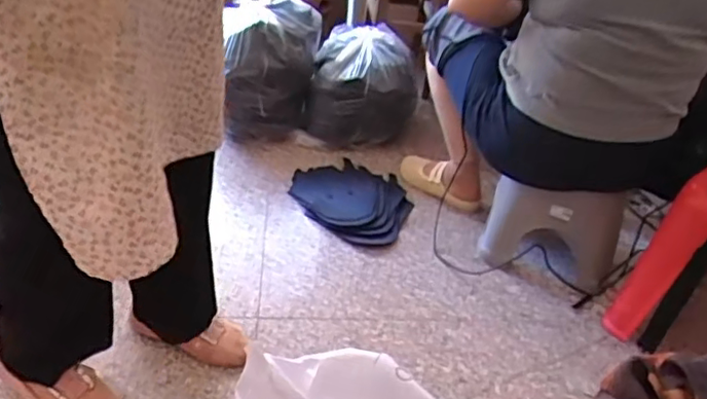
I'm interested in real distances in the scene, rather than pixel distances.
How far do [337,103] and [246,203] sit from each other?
15.69 inches

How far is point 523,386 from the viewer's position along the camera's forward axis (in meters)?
1.106

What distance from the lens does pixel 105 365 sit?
1.061 meters

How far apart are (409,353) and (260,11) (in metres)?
1.065

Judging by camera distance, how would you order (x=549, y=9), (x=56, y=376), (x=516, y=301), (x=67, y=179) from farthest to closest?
(x=516, y=301), (x=549, y=9), (x=56, y=376), (x=67, y=179)

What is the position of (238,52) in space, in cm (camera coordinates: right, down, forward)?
(-30.3, -38.7, 166.1)

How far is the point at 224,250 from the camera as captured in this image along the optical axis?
132.8cm

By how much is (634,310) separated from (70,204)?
997mm

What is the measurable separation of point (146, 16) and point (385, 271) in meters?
0.774

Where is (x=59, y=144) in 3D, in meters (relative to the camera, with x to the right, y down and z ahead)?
(-0.293, -0.055, 0.626)

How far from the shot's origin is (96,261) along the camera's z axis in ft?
2.191

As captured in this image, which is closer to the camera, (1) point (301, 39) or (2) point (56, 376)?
(2) point (56, 376)

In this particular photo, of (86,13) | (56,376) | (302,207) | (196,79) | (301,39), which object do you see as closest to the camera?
(86,13)

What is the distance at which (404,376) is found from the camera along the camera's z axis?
3.287ft

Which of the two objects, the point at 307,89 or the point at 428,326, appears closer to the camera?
the point at 428,326

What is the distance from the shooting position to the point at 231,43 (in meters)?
1.666

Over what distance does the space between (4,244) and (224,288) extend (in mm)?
487

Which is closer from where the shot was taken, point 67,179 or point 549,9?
point 67,179

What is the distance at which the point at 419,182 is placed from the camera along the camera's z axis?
5.235ft

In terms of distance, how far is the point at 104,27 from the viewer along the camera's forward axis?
571mm

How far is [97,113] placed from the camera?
612mm

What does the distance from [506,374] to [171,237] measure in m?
0.689

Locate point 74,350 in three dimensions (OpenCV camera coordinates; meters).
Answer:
(-0.427, 0.230, 0.962)
